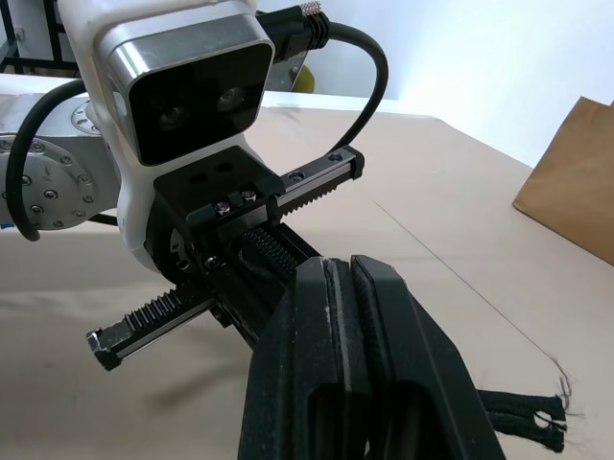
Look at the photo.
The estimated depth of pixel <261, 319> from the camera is 11.9 cm.
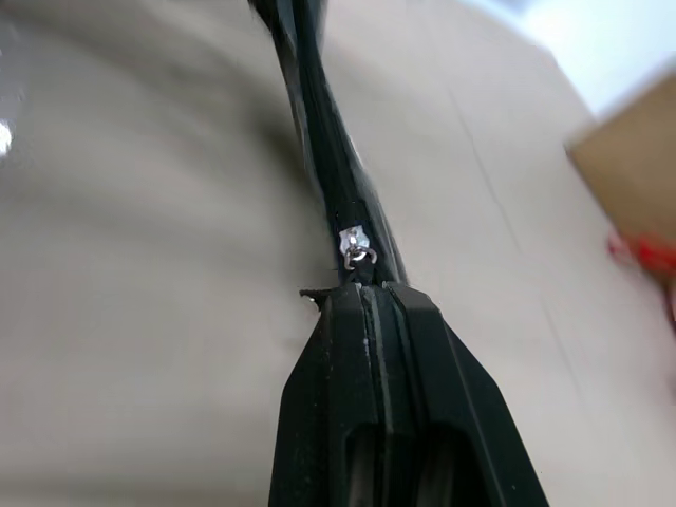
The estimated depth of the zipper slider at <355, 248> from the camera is 11.3 cm.
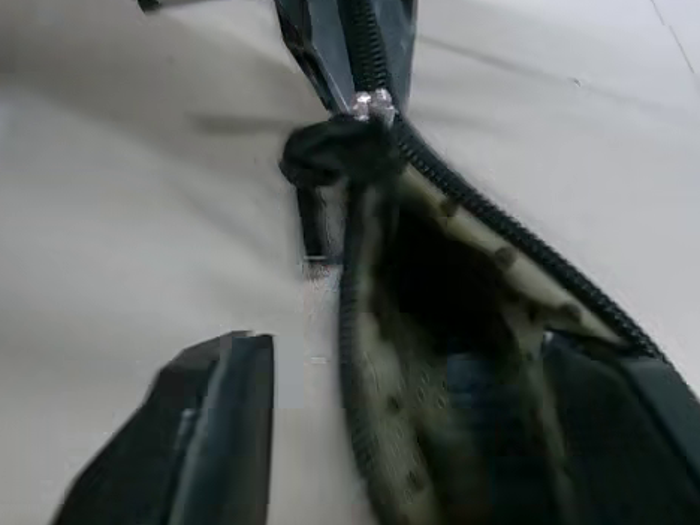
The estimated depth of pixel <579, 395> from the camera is 8.8 cm.
